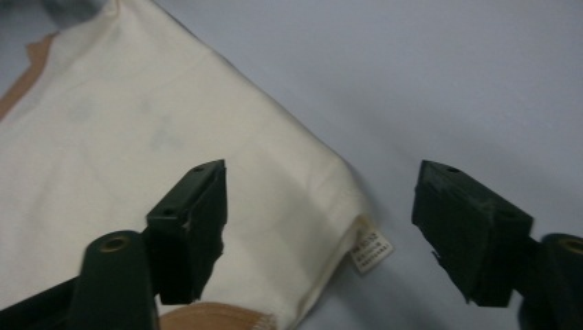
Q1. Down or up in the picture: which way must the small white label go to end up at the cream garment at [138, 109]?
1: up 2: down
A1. 1

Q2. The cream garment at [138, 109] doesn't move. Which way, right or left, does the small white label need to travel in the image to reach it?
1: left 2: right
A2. 1

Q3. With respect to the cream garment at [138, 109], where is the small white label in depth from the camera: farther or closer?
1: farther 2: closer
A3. 2

